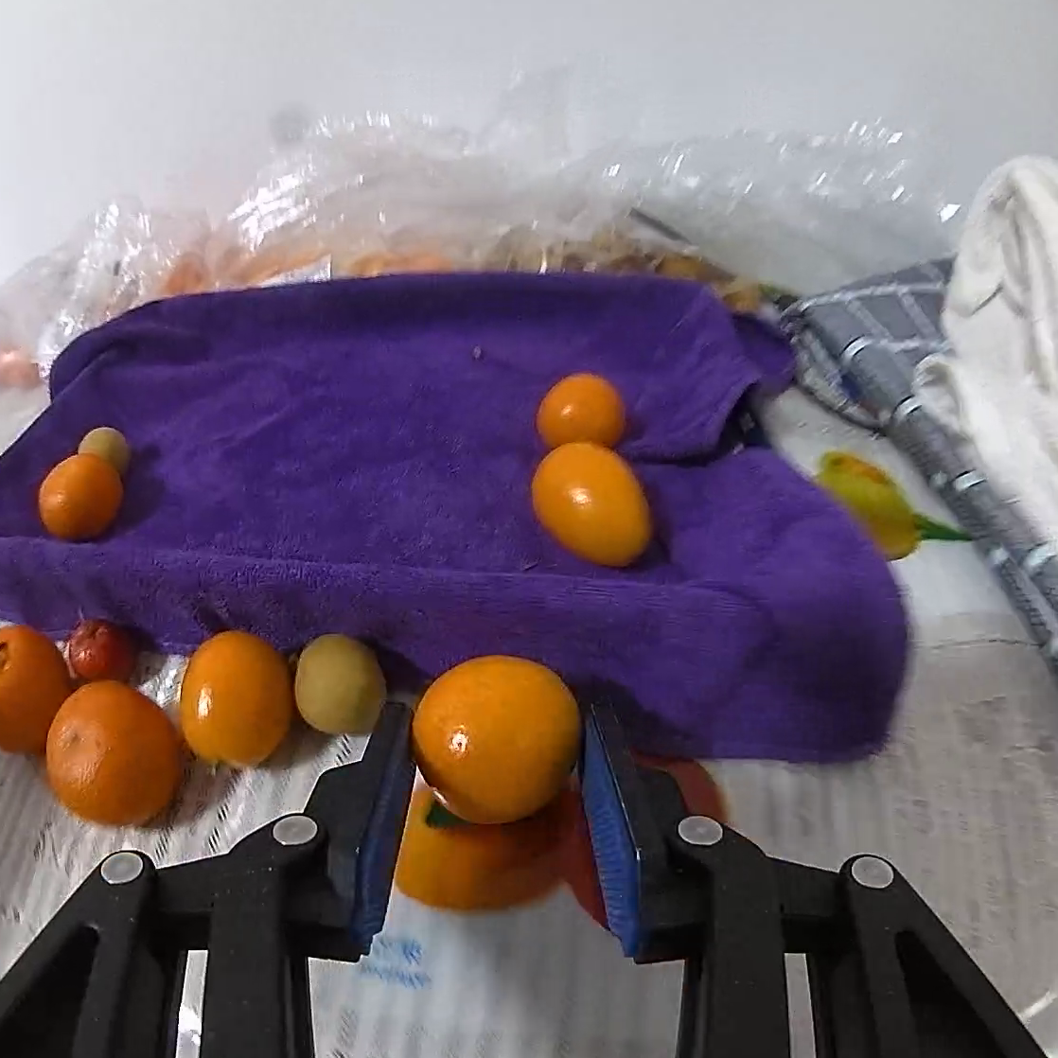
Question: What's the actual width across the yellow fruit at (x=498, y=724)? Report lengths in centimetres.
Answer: It's about 3 centimetres across.

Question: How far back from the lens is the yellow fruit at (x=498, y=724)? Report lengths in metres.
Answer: It's roughly 0.10 metres from the lens.

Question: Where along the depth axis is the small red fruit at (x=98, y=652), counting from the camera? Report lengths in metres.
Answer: Approximately 0.15 metres.

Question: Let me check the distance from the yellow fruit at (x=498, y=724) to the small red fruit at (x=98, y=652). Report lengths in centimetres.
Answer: Roughly 13 centimetres in a straight line.

